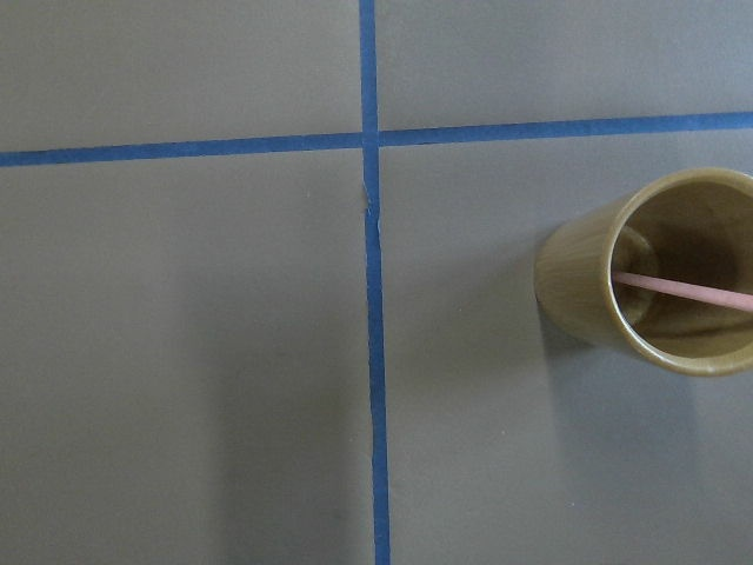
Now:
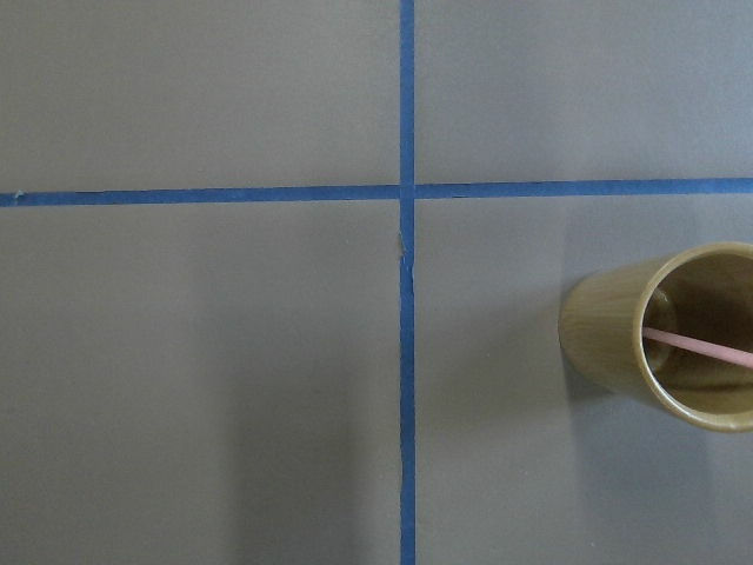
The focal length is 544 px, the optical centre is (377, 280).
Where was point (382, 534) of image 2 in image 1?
[355, 500]
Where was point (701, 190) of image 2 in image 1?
[685, 127]
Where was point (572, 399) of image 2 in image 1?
[550, 354]
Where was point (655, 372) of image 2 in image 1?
[634, 320]
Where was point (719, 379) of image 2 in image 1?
[700, 324]
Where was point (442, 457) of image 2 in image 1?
[415, 418]
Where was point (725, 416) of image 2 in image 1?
[703, 359]
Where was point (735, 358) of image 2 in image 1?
[716, 298]
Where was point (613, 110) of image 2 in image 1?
[589, 43]
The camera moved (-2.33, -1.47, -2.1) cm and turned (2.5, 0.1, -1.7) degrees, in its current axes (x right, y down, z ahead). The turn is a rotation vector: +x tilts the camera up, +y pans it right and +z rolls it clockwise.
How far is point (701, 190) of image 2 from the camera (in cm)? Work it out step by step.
Match in image 1: (685, 127)
Lens distortion: small
With the camera's turn undone = (685, 127) rotated by (-2.5, -0.1, 1.7) degrees = (684, 161)
Shift in y = 161 - 190 = -29 px
Pixels from centre = 161 - 280 = -119 px
Depth = (focal length × move down - pixels from centre × move ahead) / shift = (544 × (-1.47) - (-119) × (-2.1)) / (-29) = (-799.68 - 249.9) / (-29) = -1049.58 / (-29) = 36.2 cm
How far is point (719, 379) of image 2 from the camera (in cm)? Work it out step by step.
Match in image 1: (700, 324)
Lens distortion: small
With the camera's turn undone = (700, 324) rotated by (-2.5, -0.1, 1.7) degrees = (698, 358)
Shift in x = 698 - 719 = -21 px
Pixels from centre = 698 - 377 = 321 px
Depth = (focal length × move right - pixels from centre × move ahead) / shift = (544 × (-2.33) - 321 × (-2.1)) / (-21) = (-1267.52 - (-674.1)) / (-21) = -593.42 / (-21) = 28.3 cm
